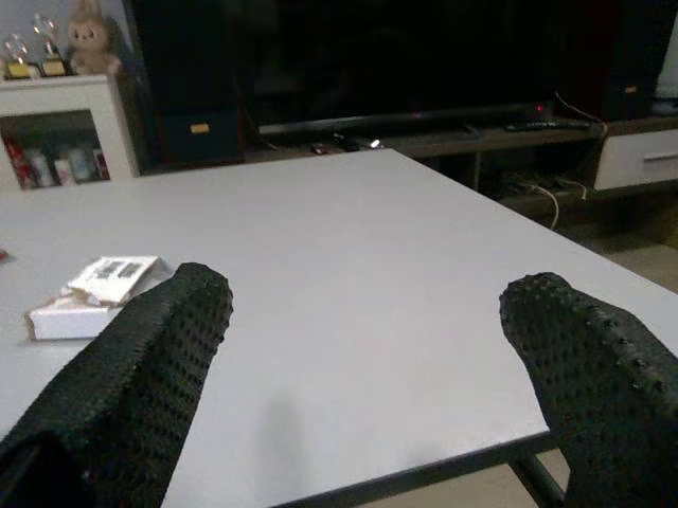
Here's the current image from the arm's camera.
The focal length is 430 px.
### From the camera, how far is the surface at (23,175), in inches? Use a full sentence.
From where the picture was taken, the surface at (23,175) is about 45.3 in away.

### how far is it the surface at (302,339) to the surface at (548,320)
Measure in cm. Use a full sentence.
distance from the surface at (302,339) to the surface at (548,320) is roughly 23.4 cm

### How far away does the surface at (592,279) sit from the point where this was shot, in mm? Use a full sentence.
The camera is separated from the surface at (592,279) by 353 mm.

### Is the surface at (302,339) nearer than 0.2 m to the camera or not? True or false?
false

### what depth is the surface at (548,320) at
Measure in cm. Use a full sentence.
The estimated depth of the surface at (548,320) from the camera is 8.7 cm.

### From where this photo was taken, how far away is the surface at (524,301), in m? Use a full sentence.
The surface at (524,301) appears at a camera distance of 0.097 m.

